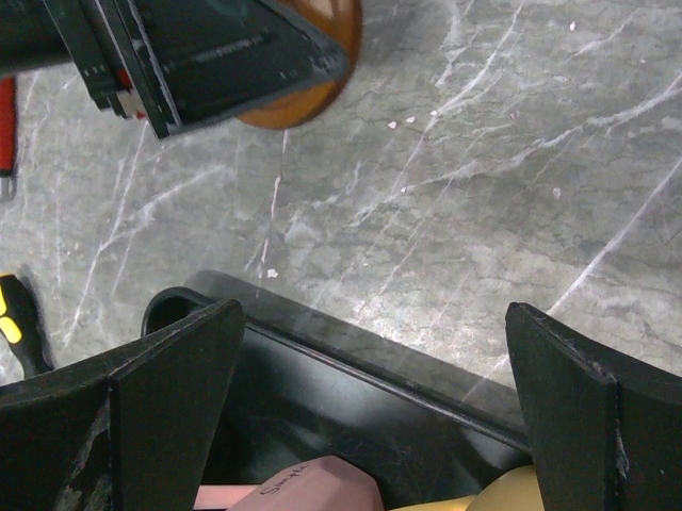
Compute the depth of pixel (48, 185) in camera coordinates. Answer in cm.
around 42.1 cm

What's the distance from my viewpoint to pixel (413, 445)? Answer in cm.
around 26.3 cm

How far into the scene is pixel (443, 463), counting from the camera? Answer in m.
around 0.254 m

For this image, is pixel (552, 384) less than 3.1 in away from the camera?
no

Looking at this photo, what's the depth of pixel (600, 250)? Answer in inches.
around 7.9 in

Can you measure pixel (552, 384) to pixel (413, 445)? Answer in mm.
around 181 mm

